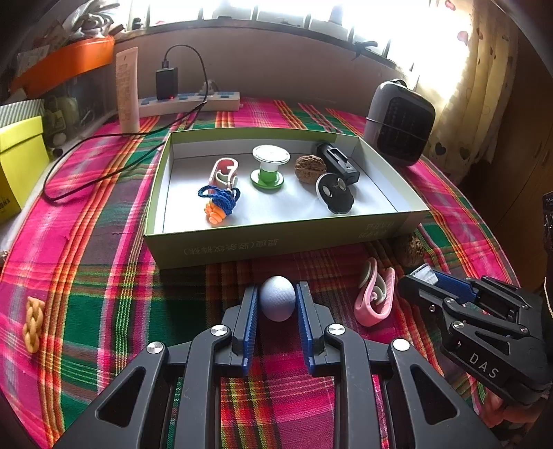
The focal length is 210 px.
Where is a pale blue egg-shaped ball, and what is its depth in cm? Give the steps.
Location: (277, 298)
Edges: (273, 276), (282, 321)
Span in the image = √((282 - 273)² + (321 - 276)²) = 46 px
Physical span ≈ 2.5 cm
Depth = focal length · physical span / span in the image = 210 · 2.5 / 46 = 11.4 cm
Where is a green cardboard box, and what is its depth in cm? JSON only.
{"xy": [276, 241], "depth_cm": 13.8}
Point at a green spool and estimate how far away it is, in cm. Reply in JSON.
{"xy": [270, 165], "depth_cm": 18.4}
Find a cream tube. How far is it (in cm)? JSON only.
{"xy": [127, 90], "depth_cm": 20.1}
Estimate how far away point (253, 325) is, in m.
0.088
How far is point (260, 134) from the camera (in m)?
0.222
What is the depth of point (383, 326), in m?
0.127
